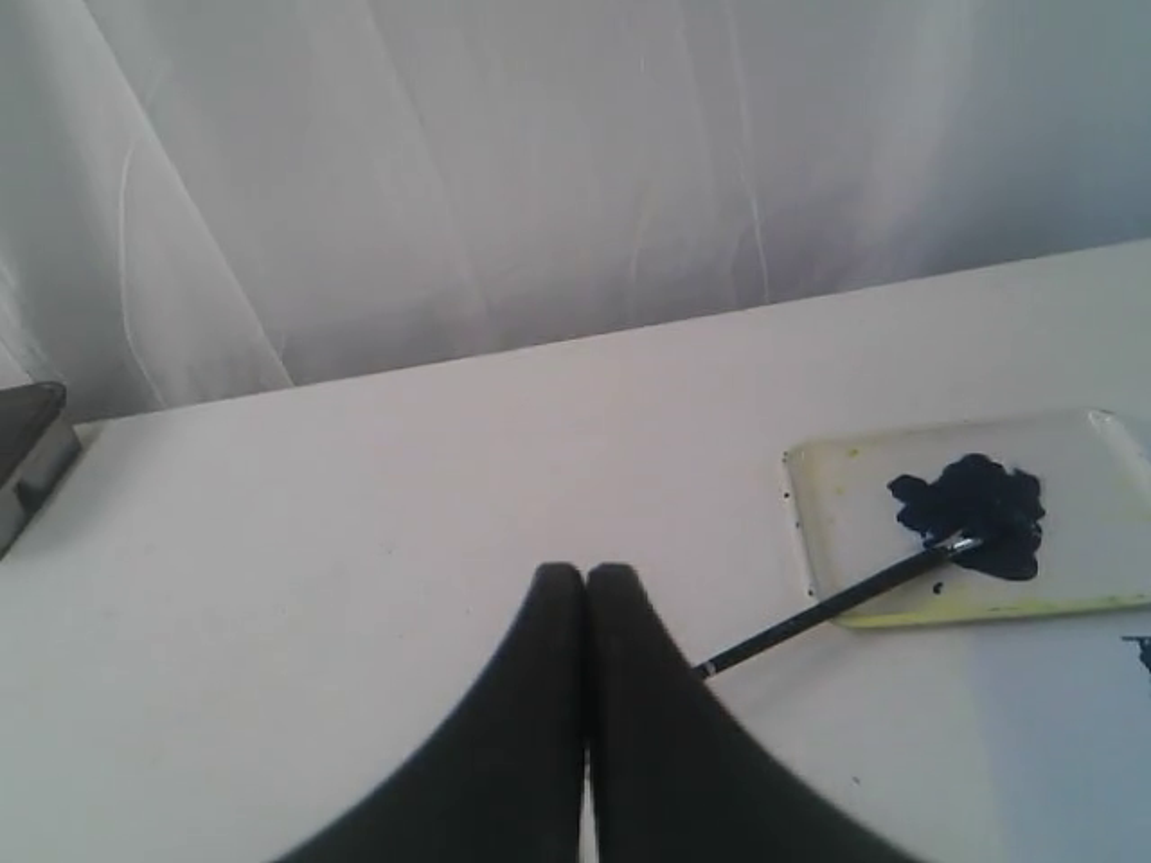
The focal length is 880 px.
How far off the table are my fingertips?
Approximately 38.0 cm.

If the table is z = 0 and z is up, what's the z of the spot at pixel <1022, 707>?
Approximately 0.0 cm.

